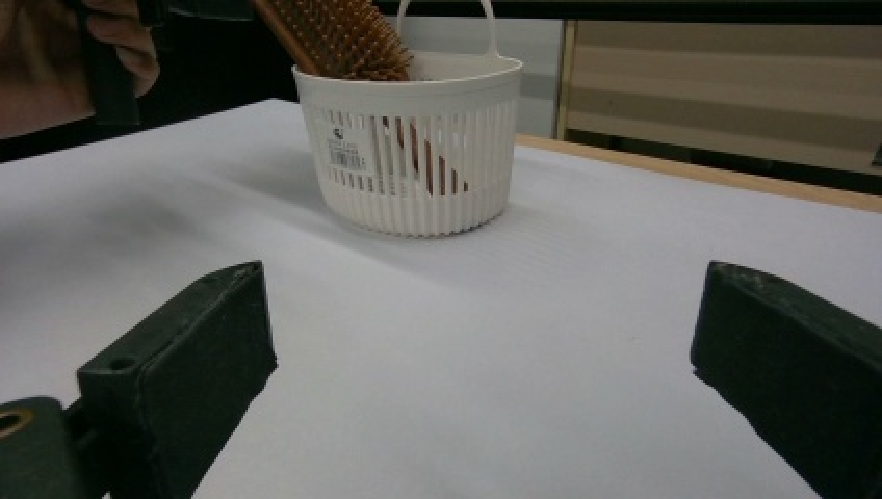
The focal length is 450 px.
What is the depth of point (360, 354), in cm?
21.5
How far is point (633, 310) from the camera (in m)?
0.235
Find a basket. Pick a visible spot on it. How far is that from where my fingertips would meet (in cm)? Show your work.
Where the fingertips would meet: at (475, 275), depth ≈ 11.2 cm
Basket: at (417, 156), depth ≈ 27.9 cm
Forward = object depth - fingertip depth = 27.9 - 11.2 = 16.7 cm
Right of the fingertips ≈ -2.3 cm
Down from the fingertips ≈ -6.3 cm
Straight-line distance = √(forward² + right² + down²) = √(16.7² + (-2.3)² + (-6.3)²) = 18.0 cm
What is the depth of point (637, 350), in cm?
21.1
